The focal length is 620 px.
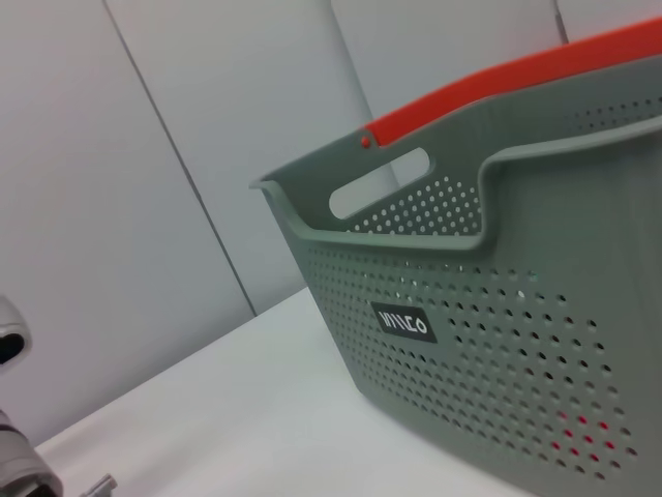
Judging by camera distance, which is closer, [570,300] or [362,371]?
[570,300]

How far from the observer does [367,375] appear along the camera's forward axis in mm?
464

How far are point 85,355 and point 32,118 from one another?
11.28 inches

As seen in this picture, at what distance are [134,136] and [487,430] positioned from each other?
1.946 feet

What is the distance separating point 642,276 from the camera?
220 mm

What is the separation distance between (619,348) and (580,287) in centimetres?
2.8

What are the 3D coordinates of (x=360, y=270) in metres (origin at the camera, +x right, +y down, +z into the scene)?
(0.014, 0.013, 0.379)

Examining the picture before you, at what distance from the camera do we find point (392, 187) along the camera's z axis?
36.85 inches

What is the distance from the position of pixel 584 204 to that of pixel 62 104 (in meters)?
0.673

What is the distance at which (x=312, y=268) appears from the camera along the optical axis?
44.8 cm

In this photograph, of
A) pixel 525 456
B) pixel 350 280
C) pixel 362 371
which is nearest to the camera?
pixel 525 456

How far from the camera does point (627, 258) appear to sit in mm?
220

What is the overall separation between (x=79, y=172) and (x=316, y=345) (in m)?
0.354

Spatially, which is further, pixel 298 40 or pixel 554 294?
pixel 298 40

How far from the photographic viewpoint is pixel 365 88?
0.860 metres

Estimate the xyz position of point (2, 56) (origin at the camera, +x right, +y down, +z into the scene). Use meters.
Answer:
(-0.373, -0.216, 0.703)

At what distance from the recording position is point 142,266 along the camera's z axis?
2.609 feet

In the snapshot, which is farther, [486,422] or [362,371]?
[362,371]

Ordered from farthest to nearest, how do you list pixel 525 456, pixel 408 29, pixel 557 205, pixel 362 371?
1. pixel 408 29
2. pixel 362 371
3. pixel 525 456
4. pixel 557 205

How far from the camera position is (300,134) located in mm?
869

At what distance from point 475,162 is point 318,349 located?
0.246 metres

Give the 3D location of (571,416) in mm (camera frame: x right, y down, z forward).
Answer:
(105, 75, 285)

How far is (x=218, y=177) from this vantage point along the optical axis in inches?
32.60
